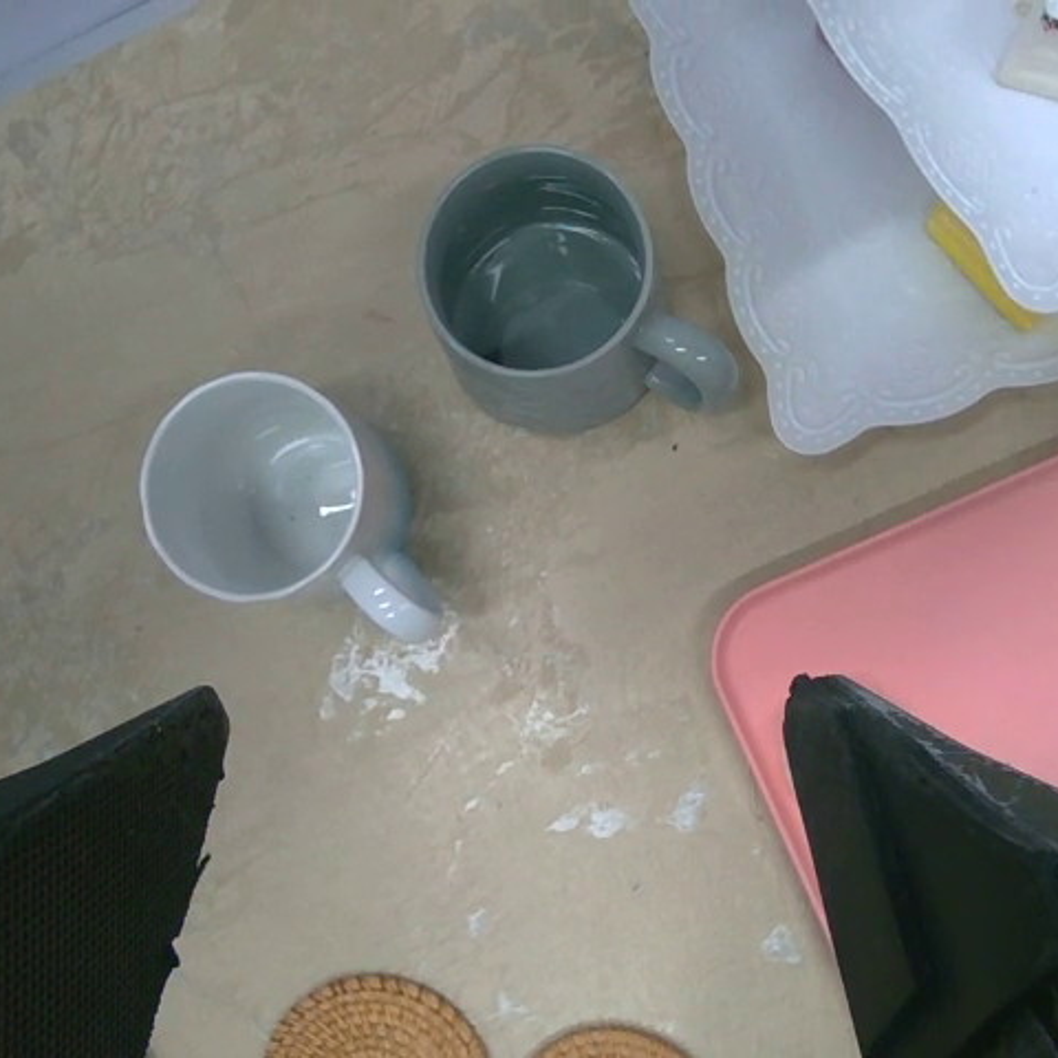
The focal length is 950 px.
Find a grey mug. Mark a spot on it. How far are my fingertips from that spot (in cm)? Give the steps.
Where the fingertips would meet: pixel (519, 698), depth ≈ 14.8 cm
Grey mug: pixel (558, 331), depth ≈ 43.1 cm
Ahead = object depth − fingertip depth = 43.1 − 14.8 = 28.3 cm
Right of the fingertips ≈ 0.3 cm
Down from the fingertips ≈ -11.9 cm
Total distance = √(ahead² + right² + down²) = √(28.3² + 0.3² + (-11.9)²) = 30.7 cm
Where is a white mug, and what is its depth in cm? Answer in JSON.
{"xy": [272, 483], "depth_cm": 43.5}
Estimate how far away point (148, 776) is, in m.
0.118
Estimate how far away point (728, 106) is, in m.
0.428
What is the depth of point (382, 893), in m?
0.425
